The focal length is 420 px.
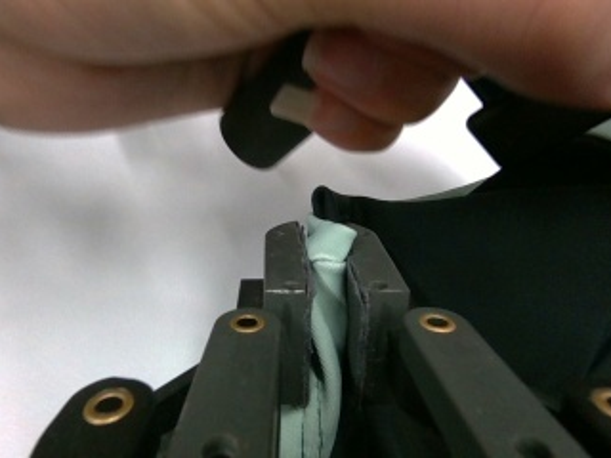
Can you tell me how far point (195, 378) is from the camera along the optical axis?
0.071m

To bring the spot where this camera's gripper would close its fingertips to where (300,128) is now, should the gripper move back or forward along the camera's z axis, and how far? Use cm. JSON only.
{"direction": "back", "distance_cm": 2.0}

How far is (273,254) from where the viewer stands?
113 millimetres

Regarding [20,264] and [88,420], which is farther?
[20,264]

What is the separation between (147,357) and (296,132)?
8.2 cm

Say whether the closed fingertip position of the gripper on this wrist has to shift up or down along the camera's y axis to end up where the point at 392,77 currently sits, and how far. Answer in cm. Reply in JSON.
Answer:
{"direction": "up", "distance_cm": 3.2}

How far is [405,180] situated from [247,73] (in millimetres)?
104

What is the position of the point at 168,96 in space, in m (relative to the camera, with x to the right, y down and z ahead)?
(-0.025, -0.024, 0.074)

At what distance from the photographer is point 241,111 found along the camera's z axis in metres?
0.091

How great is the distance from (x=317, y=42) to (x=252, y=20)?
2.3cm

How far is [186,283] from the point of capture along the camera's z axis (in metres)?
0.138

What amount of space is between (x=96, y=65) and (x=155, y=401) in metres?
0.057

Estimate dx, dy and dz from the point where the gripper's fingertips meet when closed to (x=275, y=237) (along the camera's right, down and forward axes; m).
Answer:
(-0.011, -0.004, 0.009)

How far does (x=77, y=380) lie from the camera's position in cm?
11.7

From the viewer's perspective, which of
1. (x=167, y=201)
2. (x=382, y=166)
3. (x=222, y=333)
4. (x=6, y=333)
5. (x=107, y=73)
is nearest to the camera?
(x=107, y=73)

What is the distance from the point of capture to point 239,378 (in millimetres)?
72

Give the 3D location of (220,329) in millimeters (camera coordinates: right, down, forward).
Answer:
(-18, 21, 85)

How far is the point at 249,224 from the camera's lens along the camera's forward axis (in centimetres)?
15.4

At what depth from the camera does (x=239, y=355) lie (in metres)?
0.078

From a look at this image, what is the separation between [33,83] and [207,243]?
9.2 cm

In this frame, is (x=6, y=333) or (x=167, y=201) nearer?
(x=6, y=333)

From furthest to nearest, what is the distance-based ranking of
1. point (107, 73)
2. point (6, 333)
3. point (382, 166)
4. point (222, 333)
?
point (382, 166)
point (6, 333)
point (222, 333)
point (107, 73)

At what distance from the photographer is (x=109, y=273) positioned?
0.447 ft

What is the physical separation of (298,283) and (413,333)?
0.093 ft

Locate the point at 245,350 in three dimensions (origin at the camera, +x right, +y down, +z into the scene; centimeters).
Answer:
(-1.2, 2.3, 7.9)

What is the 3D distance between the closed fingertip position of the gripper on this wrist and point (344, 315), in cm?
1.9

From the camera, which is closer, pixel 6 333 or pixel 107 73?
pixel 107 73
